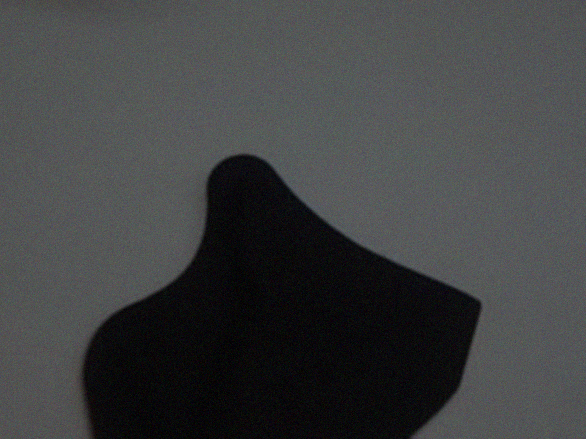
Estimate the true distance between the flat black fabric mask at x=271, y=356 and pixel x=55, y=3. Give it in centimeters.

Roughly 17.8 cm.

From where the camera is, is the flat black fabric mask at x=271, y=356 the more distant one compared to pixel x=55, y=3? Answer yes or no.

No.

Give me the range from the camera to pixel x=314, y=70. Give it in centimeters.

Roughly 35.8 cm.

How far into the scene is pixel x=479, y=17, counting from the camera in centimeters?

Roughly 36.3 cm.

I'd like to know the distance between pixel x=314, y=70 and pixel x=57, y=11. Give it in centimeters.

Roughly 10.8 cm.

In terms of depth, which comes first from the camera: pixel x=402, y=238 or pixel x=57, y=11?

Pixel x=402, y=238.

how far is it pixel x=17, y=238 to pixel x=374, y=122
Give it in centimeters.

Roughly 13.4 cm.

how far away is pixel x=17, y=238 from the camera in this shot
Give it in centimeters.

Roughly 33.3 cm.

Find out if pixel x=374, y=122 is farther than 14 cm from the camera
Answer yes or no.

Yes.

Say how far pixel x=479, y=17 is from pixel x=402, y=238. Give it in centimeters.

Roughly 9.5 cm.

